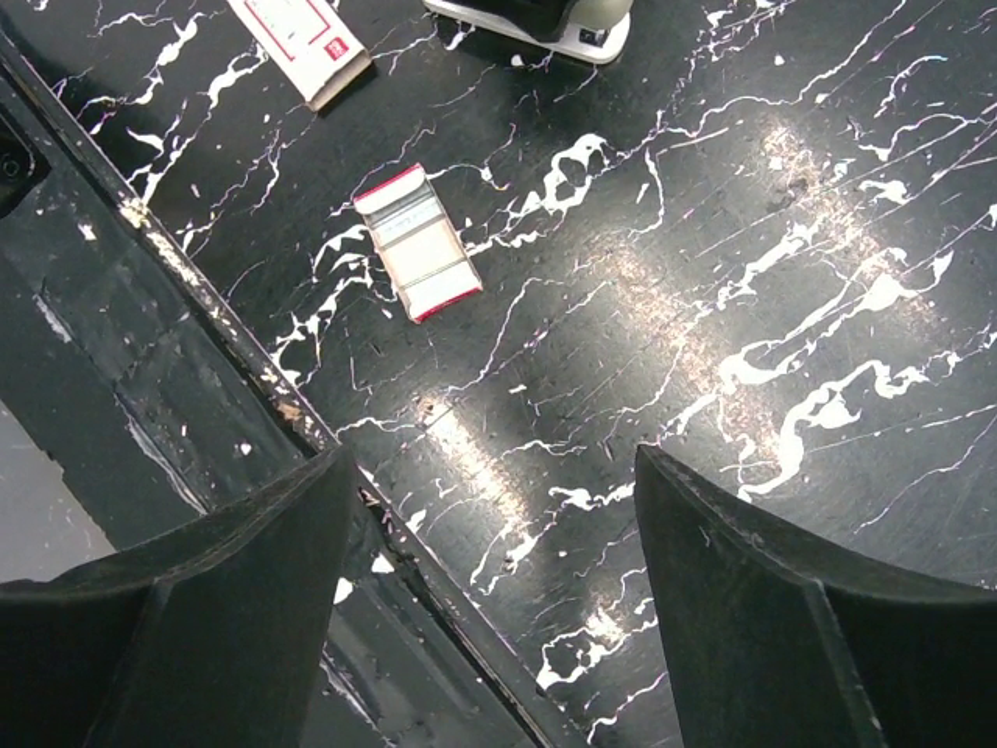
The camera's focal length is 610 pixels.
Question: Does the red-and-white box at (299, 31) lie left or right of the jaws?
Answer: Left, no doubt.

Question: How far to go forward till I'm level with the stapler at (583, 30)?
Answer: The stapler at (583, 30) is 23.3 cm ahead.

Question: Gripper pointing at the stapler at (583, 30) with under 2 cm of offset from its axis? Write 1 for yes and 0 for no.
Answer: 0

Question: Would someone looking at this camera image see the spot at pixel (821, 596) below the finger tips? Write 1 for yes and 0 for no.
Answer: 1.

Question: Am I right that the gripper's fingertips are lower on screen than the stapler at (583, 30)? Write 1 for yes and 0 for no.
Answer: 1.

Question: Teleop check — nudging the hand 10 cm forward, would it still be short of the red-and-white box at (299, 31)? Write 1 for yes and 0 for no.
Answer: 1

